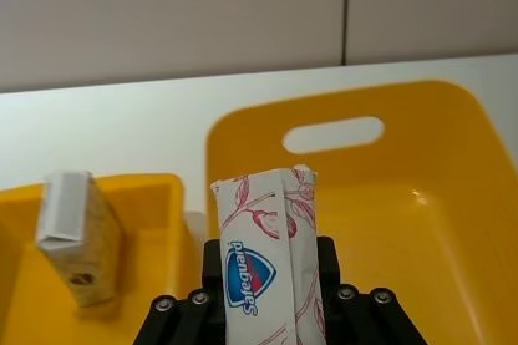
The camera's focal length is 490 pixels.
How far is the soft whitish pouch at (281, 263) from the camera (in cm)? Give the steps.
Actual size ~ 3.0 cm
Edge pixels: (222, 267), (317, 261)
Apparent size = sqrt((317 - 222)**2 + (267 - 261)**2) = 95 px
Distance from the camera = focal length * actual size / apparent size = 490 * 3.0 / 95 = 15.5 cm
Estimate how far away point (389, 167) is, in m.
0.447
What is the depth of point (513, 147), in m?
0.488
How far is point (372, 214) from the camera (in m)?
0.454
